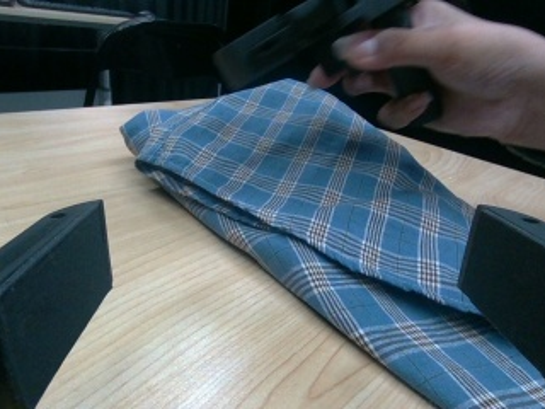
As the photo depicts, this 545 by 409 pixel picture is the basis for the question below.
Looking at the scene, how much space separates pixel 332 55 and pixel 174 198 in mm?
154

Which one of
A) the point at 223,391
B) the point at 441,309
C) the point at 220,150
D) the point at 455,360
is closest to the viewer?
the point at 223,391

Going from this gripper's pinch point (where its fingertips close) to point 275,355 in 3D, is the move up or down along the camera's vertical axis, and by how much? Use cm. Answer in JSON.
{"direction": "down", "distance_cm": 6.0}

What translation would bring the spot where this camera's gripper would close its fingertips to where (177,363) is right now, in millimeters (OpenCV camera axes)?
(-43, 60, 38)

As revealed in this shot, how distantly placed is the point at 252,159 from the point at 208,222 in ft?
0.195

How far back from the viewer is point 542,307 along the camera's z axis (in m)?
0.075

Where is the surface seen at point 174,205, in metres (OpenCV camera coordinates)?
(-0.074, 0.001, 0.275)

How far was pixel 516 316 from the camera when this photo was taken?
0.080 meters

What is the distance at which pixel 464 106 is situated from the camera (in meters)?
0.240

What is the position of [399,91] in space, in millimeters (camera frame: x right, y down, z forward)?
(81, -73, 241)

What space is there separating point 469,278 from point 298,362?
3.67 inches

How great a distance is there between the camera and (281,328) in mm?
179

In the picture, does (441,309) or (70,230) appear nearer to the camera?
(70,230)

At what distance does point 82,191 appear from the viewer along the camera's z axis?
0.273 m

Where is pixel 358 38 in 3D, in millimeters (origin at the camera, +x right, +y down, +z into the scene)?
(47, -92, 208)

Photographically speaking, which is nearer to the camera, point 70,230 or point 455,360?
point 70,230

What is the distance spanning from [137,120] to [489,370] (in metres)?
0.293

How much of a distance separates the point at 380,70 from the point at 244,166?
111 mm

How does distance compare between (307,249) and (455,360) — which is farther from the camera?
(307,249)

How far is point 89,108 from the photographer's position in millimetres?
486

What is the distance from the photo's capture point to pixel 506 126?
0.779 ft

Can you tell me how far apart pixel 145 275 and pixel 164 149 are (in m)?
0.107

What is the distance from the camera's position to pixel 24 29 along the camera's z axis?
4.616 feet

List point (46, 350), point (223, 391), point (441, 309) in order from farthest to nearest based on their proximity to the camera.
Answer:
1. point (441, 309)
2. point (223, 391)
3. point (46, 350)

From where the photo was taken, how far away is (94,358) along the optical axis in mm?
147

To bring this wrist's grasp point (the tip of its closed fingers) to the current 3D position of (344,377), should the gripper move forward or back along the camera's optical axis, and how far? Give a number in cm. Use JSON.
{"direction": "forward", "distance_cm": 4.6}

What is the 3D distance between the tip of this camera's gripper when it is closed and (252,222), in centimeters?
11.6
